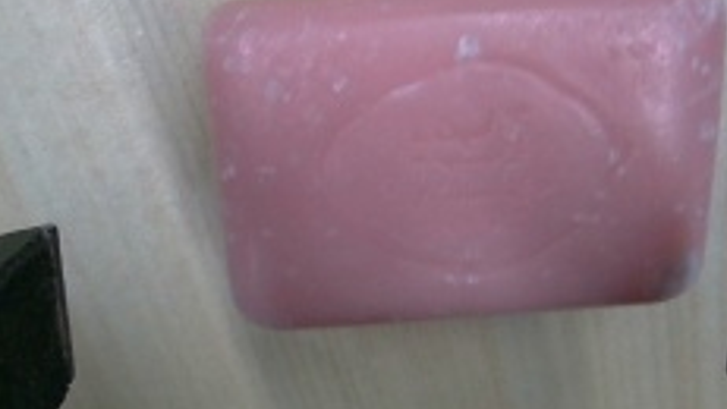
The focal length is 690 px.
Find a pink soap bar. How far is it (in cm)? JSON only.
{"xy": [467, 146], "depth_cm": 10.0}
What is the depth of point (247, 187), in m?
0.102
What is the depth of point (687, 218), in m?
0.102
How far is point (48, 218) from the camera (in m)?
0.134
